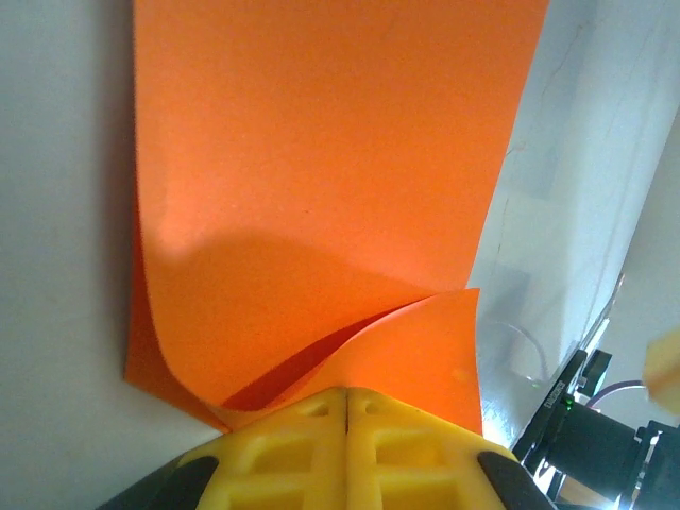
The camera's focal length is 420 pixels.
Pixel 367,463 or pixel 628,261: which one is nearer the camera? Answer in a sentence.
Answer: Looking at pixel 367,463 and pixel 628,261, the camera sits closer to pixel 367,463.
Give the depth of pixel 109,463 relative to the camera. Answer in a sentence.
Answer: Pixel 109,463 lies at roughly 0.056m from the camera.
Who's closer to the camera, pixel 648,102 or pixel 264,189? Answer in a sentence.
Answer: Of pixel 648,102 and pixel 264,189, nearest the camera position is pixel 264,189.
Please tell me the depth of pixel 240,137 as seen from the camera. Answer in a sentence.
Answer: The camera is separated from pixel 240,137 by 0.054m.
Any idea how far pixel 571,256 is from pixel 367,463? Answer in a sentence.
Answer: In the real scene, pixel 571,256 and pixel 367,463 are separated by 0.233m, point to point.
